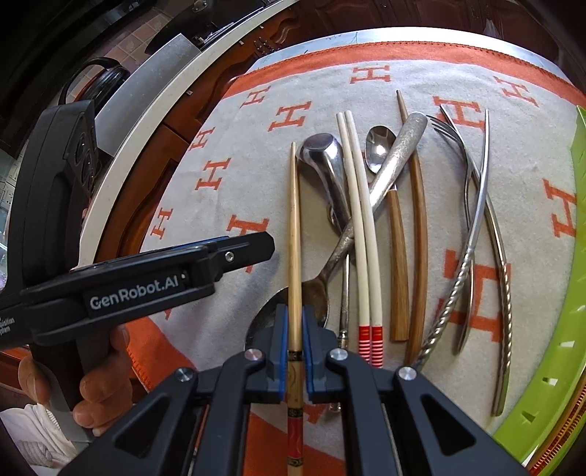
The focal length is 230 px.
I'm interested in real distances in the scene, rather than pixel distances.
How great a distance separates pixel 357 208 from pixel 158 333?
0.777ft

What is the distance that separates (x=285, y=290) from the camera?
137 millimetres

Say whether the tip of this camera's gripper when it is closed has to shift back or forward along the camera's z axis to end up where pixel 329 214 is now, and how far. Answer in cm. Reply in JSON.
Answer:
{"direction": "forward", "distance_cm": 2.2}

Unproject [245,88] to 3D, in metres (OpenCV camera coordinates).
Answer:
(-0.084, -0.288, 0.307)

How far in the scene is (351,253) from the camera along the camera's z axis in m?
0.13

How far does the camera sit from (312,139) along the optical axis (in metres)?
0.16

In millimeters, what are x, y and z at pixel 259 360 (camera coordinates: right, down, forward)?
(-13, 40, 75)

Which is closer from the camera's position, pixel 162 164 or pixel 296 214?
pixel 296 214

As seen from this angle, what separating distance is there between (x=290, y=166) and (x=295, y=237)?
0.07 m

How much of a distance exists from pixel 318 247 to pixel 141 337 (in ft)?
0.82

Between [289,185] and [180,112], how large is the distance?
0.38 meters

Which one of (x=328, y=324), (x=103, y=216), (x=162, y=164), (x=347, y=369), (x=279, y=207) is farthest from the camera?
(x=162, y=164)

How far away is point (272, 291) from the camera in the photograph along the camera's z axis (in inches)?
6.07

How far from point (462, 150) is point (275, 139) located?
17.4 cm

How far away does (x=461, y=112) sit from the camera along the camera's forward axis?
120 millimetres

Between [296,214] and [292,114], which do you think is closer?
[296,214]

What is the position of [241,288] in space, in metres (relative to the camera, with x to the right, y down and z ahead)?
(-0.040, 0.028, 0.168)

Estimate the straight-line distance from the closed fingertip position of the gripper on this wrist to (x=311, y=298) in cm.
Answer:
1.3

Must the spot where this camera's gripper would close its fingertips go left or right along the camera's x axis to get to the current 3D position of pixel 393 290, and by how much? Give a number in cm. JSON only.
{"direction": "right", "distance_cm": 5.3}

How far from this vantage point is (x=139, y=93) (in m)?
0.29

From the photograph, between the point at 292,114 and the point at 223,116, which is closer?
the point at 292,114

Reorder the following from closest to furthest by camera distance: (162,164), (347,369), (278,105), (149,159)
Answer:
(347,369)
(278,105)
(149,159)
(162,164)

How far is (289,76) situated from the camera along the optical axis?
254 millimetres

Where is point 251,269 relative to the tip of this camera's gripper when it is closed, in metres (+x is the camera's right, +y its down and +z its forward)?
(-0.033, -0.024, 0.040)

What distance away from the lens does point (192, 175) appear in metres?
0.27

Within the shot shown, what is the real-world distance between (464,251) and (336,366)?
8.4 cm

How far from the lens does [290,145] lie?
19.5cm
